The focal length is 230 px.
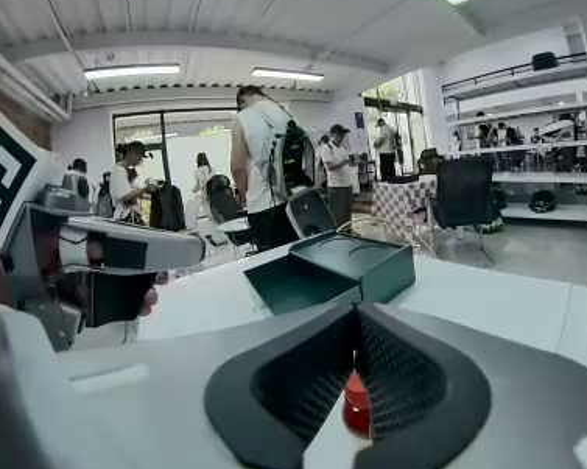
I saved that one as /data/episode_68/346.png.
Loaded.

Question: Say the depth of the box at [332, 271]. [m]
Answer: 0.42

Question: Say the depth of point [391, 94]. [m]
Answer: 4.32

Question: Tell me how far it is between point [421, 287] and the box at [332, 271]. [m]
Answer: 0.17

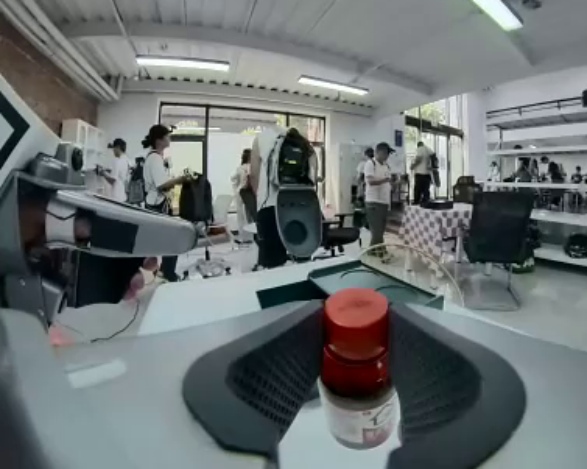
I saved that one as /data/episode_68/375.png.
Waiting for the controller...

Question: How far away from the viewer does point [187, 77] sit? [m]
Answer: 3.70

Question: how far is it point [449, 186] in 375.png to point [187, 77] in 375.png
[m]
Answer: 5.95

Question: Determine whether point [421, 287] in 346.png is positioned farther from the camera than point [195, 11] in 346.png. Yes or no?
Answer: No

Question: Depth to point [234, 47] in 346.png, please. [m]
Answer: 2.45

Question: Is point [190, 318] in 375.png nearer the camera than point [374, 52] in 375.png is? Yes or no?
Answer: Yes

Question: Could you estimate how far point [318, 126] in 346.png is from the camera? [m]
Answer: 4.81

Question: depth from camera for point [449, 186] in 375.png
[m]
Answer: 4.57

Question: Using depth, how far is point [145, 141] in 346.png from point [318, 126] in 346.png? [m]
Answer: 3.53

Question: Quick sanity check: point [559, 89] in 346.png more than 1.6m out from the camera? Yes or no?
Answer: Yes

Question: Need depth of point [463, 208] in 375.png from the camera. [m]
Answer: 1.83

